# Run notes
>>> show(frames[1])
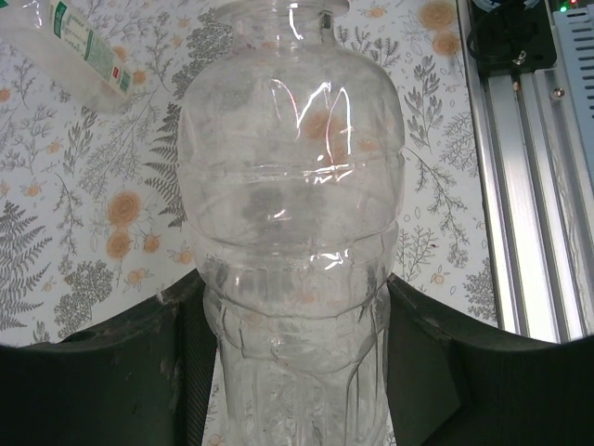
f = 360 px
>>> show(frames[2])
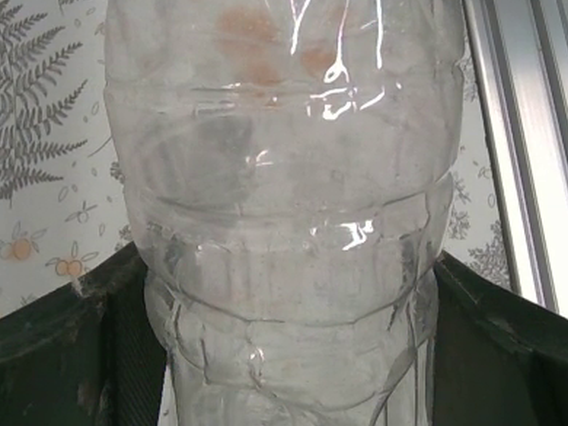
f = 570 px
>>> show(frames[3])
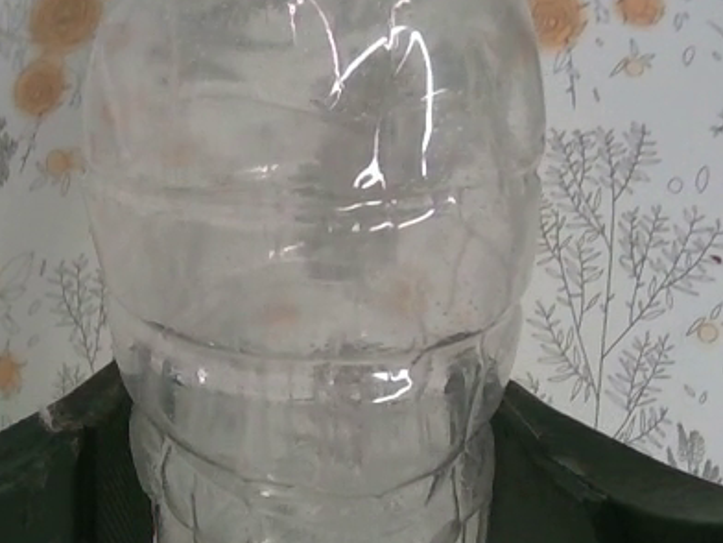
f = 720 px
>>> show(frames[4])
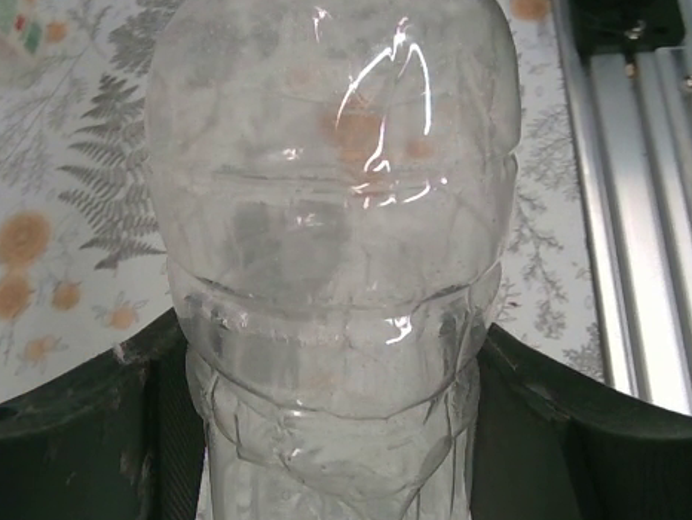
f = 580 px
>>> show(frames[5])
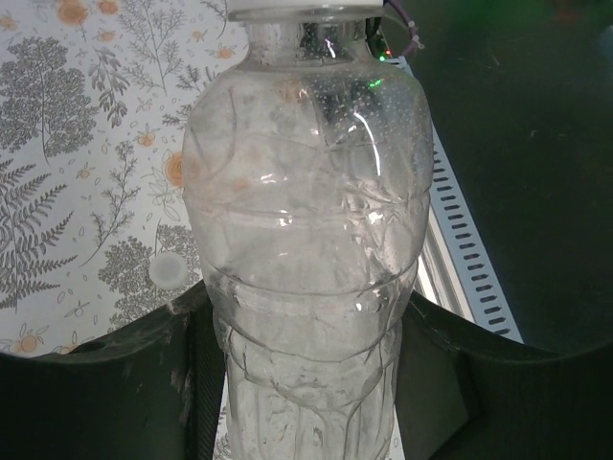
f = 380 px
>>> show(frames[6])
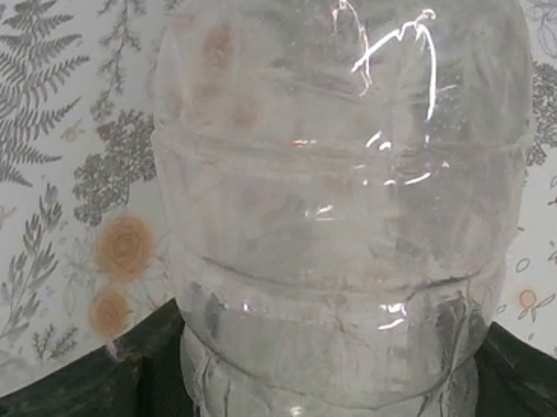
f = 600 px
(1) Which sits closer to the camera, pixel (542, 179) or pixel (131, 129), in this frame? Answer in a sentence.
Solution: Comparing pixel (542, 179) and pixel (131, 129), the smaller distance from the camera belongs to pixel (542, 179).
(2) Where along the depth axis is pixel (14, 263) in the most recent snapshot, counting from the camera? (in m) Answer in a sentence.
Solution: The camera sees pixel (14, 263) in the most recent snapshot at a depth of 0.412m.
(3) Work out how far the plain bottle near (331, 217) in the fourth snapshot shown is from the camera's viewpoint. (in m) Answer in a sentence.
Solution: Seen from the camera, the plain bottle near (331, 217) in the fourth snapshot shown lies at a depth of 0.075m.
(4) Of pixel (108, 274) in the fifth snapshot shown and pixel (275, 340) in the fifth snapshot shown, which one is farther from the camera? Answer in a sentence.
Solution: Of pixel (275, 340) in the fifth snapshot shown and pixel (108, 274) in the fifth snapshot shown, the more distant from the viewpoint is pixel (108, 274) in the fifth snapshot shown.
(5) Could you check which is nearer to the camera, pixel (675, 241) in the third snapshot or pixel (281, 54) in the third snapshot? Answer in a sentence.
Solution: Looking at pixel (675, 241) in the third snapshot and pixel (281, 54) in the third snapshot, what sits nearer the lens is pixel (281, 54) in the third snapshot.
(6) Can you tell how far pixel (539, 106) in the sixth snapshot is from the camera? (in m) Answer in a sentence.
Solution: Pixel (539, 106) in the sixth snapshot is at a depth of 0.317m.
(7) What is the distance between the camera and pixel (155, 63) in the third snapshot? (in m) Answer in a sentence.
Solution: In camera coordinates, pixel (155, 63) in the third snapshot has a depth of 0.080m.
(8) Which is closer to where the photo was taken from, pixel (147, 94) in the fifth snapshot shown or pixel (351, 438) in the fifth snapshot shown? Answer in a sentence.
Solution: Comparing pixel (147, 94) in the fifth snapshot shown with pixel (351, 438) in the fifth snapshot shown, the nearer to the camera is pixel (351, 438) in the fifth snapshot shown.
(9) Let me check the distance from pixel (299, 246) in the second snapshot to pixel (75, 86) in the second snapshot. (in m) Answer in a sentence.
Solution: From pixel (299, 246) in the second snapshot to pixel (75, 86) in the second snapshot it is 0.339m.
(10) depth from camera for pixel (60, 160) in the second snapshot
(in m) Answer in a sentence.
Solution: The distance from the camera to pixel (60, 160) in the second snapshot comes out to 0.363m.
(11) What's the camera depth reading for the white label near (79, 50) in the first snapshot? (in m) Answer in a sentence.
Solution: The distance between the lens and the white label near (79, 50) in the first snapshot is 0.361m.
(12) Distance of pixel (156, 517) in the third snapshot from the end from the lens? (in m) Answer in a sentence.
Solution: The z-distance from the camera to pixel (156, 517) in the third snapshot from the end is 0.095m.
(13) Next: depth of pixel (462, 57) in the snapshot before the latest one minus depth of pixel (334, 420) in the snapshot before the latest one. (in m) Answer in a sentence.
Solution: The depth gap between pixel (334, 420) in the snapshot before the latest one and the farther pixel (462, 57) in the snapshot before the latest one is 0.390m.
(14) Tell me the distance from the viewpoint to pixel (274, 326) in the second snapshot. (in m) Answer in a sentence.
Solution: The camera is separated from pixel (274, 326) in the second snapshot by 0.084m.
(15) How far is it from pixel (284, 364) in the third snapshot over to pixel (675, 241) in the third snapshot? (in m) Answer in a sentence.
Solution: The direct distance between pixel (284, 364) in the third snapshot and pixel (675, 241) in the third snapshot works out to 0.268m.
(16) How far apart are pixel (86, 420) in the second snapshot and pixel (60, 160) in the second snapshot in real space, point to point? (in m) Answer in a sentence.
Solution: From pixel (86, 420) in the second snapshot to pixel (60, 160) in the second snapshot it is 0.300m.
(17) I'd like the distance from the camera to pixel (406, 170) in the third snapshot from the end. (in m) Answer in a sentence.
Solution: Pixel (406, 170) in the third snapshot from the end appears at a camera distance of 0.074m.
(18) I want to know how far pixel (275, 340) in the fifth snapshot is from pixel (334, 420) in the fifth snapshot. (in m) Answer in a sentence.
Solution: Taking depth into account, pixel (275, 340) in the fifth snapshot and pixel (334, 420) in the fifth snapshot are 0.026m apart.
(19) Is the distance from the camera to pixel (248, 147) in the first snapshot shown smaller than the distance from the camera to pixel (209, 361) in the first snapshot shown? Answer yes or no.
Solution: yes
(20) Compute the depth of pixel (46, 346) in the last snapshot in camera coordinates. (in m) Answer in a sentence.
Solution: The picture puts pixel (46, 346) in the last snapshot at a depth of 0.391m.
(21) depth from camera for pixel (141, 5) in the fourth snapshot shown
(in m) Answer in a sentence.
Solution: From the lens, pixel (141, 5) in the fourth snapshot shown is about 0.446m away.
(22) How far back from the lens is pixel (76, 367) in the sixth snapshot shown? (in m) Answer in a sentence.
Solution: The camera depth at pixel (76, 367) in the sixth snapshot shown is 0.098m.
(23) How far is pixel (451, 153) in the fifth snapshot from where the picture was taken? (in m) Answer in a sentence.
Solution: Pixel (451, 153) in the fifth snapshot lies at roughly 0.422m from the camera.
